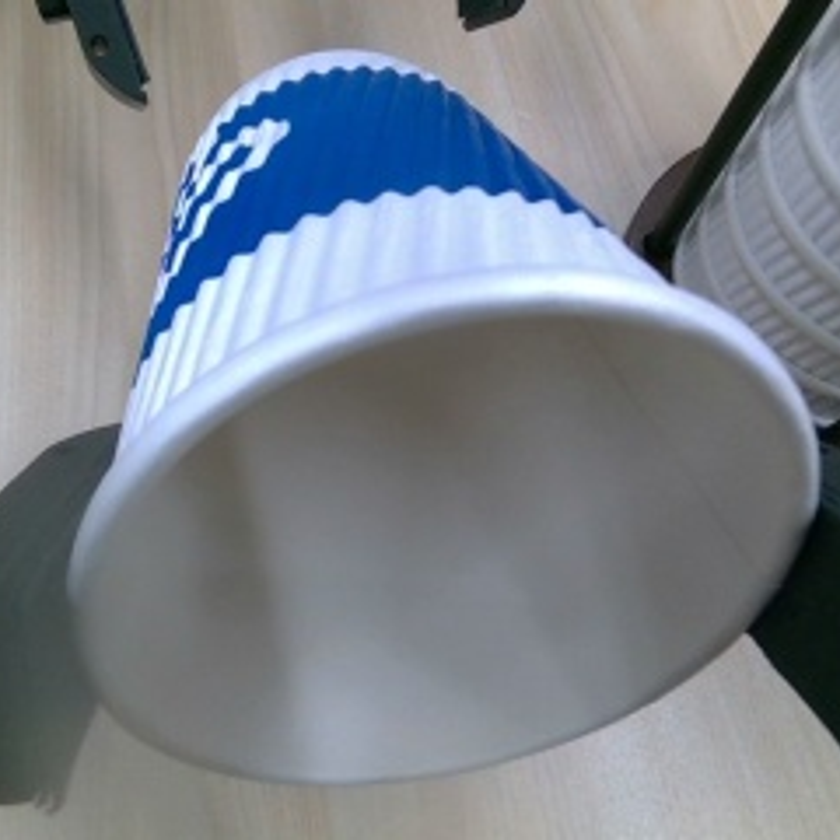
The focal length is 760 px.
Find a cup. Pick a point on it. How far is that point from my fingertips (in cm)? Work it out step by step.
Where the fingertips would meet: pixel (419, 463), depth ≈ 11.2 cm
Cup: pixel (449, 512), depth ≈ 9.4 cm
Forward = object depth − fingertip depth = 9.4 − 11.2 = -1.8 cm
Right of the fingertips ≈ 0.2 cm
Down from the fingertips ≈ 0.5 cm
Total distance = √(forward² + right² + down²) = √((-1.8)² + 0.2² + 0.5²) = 1.9 cm
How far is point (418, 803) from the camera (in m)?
0.168
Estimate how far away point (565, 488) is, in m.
0.089
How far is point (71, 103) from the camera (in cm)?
23.5
